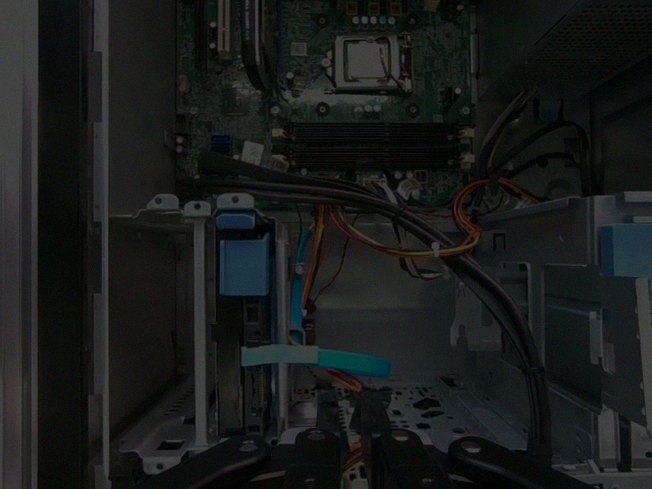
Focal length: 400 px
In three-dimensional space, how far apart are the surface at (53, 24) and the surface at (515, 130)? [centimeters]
32.8
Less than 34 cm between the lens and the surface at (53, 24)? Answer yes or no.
yes
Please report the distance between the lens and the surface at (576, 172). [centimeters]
34.6
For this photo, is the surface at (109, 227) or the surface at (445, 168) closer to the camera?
surface at (109, 227)
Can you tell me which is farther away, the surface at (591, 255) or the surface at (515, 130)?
surface at (515, 130)
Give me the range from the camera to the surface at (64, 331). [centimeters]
17.0
